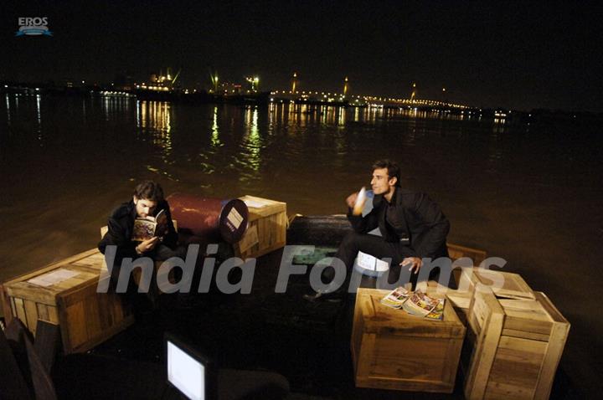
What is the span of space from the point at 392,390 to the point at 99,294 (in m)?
2.81

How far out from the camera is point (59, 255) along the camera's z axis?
625 cm

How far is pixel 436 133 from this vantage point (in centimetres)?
4000

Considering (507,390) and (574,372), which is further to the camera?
(574,372)

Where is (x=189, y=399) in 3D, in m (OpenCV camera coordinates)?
(-0.51, 0.91, 1.84)

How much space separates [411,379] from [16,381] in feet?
9.39

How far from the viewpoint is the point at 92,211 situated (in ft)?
28.5

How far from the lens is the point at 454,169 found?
16906 mm

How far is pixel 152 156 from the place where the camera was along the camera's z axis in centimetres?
1664

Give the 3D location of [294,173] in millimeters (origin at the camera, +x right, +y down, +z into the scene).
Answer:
(-249, -924, 14219)

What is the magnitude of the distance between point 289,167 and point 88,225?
8.56 meters

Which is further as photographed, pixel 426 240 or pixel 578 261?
pixel 578 261

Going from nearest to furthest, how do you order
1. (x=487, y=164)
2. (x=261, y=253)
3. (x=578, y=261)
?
(x=261, y=253), (x=578, y=261), (x=487, y=164)

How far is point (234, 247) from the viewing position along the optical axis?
5.48 metres

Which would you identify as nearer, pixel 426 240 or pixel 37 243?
pixel 426 240

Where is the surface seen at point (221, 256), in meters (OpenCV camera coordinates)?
(-1.04, 0.73, 5.27)

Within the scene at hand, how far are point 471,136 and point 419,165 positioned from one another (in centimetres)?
2288

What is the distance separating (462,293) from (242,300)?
7.98 ft

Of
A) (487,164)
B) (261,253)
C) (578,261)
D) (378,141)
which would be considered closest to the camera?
(261,253)

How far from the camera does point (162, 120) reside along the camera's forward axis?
3719 centimetres

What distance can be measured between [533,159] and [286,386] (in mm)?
23267

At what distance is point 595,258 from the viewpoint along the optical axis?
7.39 meters

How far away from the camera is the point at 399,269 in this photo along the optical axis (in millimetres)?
4672
